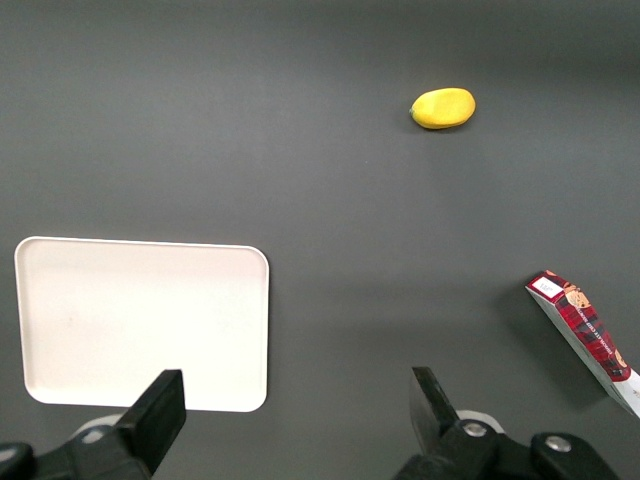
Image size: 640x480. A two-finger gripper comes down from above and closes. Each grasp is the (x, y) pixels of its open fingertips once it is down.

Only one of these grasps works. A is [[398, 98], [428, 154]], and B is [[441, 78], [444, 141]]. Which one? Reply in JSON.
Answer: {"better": "B", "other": "slips"}

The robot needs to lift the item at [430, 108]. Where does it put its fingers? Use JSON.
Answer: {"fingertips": [[437, 83], [443, 136]]}

